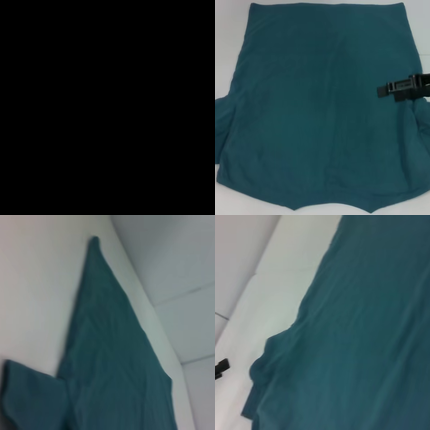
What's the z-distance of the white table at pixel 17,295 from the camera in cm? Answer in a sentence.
The camera is 29.2 cm from the white table at pixel 17,295.

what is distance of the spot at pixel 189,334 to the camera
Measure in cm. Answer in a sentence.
The spot at pixel 189,334 sits about 118.7 cm away.

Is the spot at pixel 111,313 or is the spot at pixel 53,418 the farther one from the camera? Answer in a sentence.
The spot at pixel 111,313 is deeper.

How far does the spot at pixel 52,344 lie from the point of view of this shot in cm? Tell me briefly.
About 32.1 cm.

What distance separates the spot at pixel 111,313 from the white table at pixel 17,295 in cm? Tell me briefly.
Around 29.9 cm, point to point.

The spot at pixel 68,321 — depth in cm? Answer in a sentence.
The spot at pixel 68,321 sits about 38.1 cm away.

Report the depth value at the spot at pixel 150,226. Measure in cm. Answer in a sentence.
The spot at pixel 150,226 sits about 89.8 cm away.

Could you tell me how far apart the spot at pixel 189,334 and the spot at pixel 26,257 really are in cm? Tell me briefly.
Best guess: 97.4 cm.

